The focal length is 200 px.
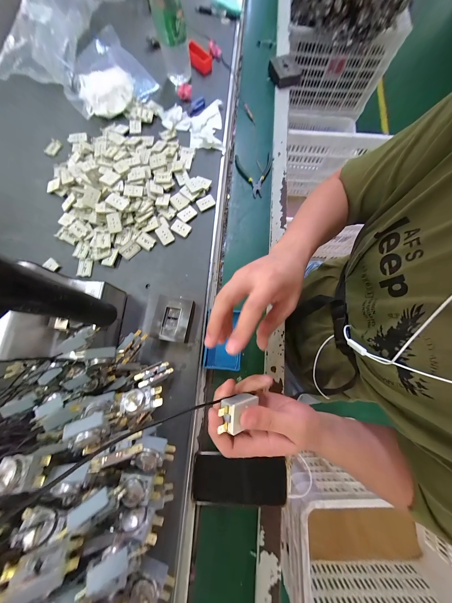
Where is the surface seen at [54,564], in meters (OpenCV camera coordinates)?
(-0.155, 0.238, 0.180)

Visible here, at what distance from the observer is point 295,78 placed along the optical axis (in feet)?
1.907

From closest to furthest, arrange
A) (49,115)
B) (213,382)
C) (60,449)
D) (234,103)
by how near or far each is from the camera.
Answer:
(60,449) < (213,382) < (49,115) < (234,103)

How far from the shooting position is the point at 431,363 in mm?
199

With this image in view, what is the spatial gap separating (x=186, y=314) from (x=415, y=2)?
5.705 ft

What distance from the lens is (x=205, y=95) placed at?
1.763 ft

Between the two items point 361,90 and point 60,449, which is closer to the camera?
point 60,449

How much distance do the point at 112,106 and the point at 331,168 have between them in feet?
2.601

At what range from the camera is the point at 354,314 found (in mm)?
315

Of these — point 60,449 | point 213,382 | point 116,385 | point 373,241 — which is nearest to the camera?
point 60,449

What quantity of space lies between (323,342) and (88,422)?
0.374 metres

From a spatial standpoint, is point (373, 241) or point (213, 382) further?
point (213, 382)

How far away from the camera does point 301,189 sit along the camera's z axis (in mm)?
907

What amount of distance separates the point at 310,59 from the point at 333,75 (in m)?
0.163

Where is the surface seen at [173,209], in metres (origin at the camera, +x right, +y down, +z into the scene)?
(-0.114, -0.200, 0.432)

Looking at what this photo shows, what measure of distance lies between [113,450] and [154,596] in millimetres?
157

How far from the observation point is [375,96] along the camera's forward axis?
1.157m

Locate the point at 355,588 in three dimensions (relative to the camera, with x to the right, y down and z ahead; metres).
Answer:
(0.364, 0.808, 0.561)

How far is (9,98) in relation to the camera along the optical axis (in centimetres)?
43.7

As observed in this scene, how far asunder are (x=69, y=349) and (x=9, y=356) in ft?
0.191

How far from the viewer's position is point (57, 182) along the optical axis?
1.404ft

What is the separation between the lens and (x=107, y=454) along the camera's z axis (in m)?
0.225

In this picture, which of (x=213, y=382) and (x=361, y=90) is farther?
(x=361, y=90)
